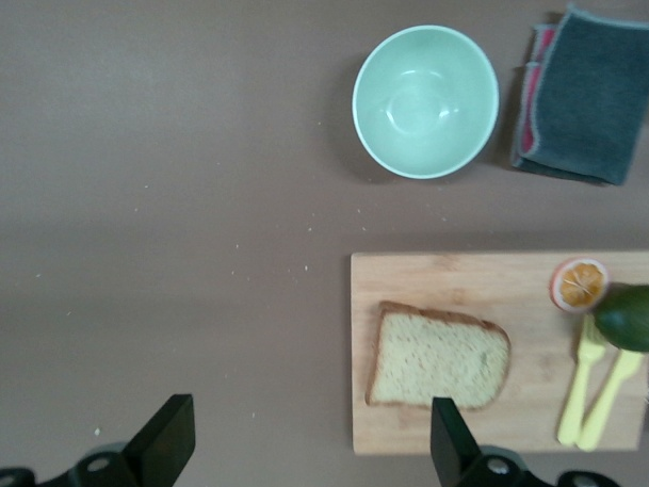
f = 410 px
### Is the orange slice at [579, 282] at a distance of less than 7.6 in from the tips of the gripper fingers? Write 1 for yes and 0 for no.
0

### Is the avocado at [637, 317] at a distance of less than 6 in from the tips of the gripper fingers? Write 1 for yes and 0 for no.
0

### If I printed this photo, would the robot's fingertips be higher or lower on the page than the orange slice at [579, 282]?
lower

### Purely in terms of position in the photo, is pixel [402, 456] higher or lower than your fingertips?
lower

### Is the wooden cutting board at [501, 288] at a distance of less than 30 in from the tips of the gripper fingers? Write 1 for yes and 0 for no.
1

